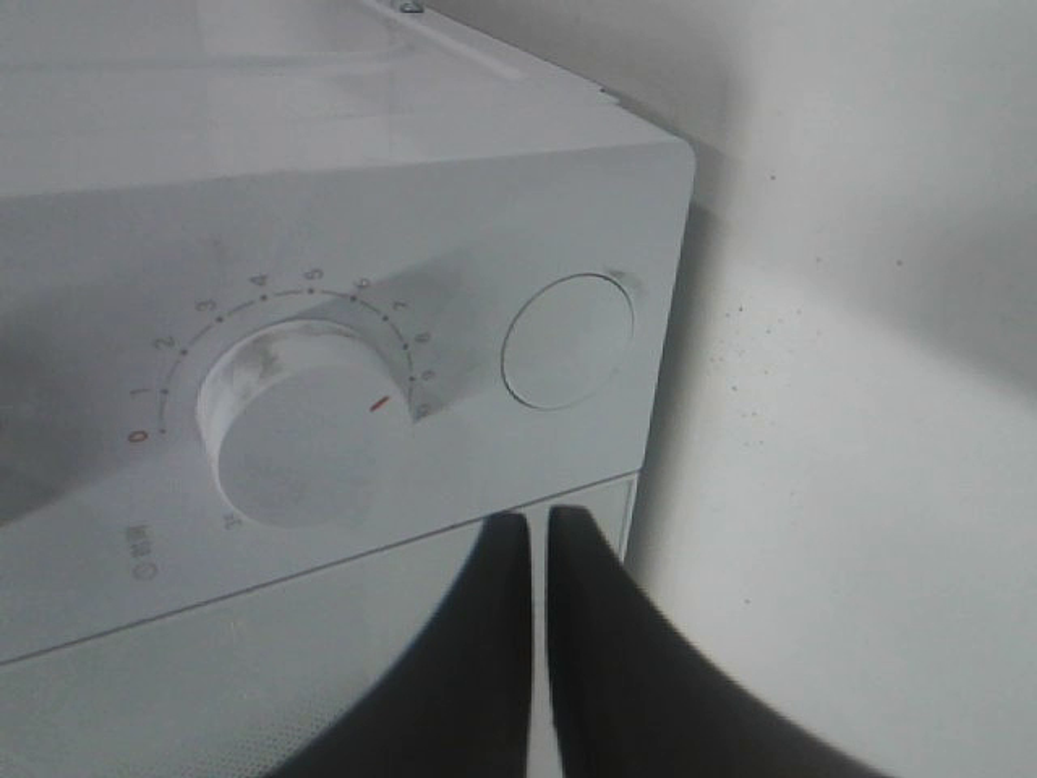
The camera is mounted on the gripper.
Q: What's the depth to the round button located at (567, 341)? Round it. Say it as you would aloud.
A: nineteen centimetres
Q: How wide does the hand have to open to take the round button located at (567, 341)? Round it. Say it as you would aloud.
A: three centimetres
